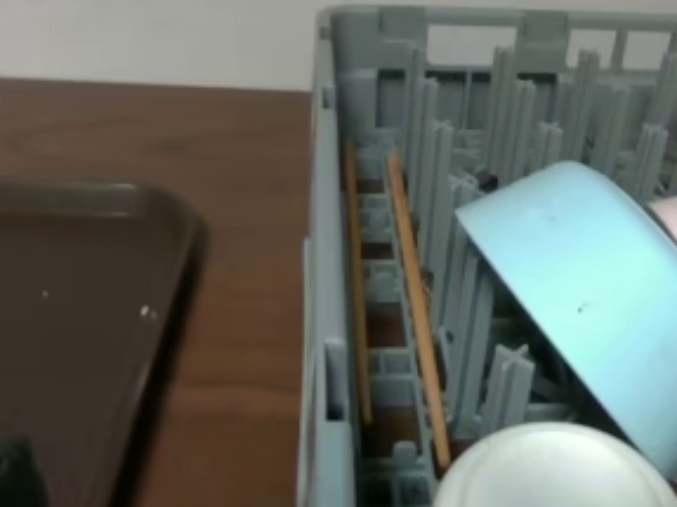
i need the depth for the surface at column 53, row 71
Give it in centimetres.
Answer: around 60.5 cm
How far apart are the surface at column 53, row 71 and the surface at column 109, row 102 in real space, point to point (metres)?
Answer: around 0.064 m
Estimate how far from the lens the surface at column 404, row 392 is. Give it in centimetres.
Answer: around 32.1 cm
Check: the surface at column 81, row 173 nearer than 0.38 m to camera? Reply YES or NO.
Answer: NO
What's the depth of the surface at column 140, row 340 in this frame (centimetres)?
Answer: around 36.0 cm
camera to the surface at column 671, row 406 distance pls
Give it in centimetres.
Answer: around 22.4 cm
